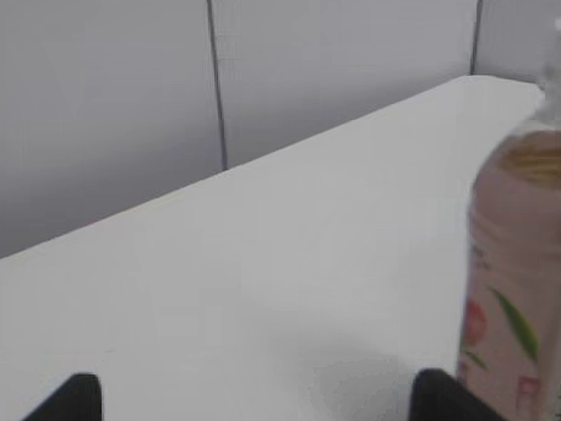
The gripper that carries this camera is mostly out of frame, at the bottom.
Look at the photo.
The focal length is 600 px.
Can you tell me the distance from the gripper's fingers to the bottle located at (554, 283)?
=> 13.7 centimeters.
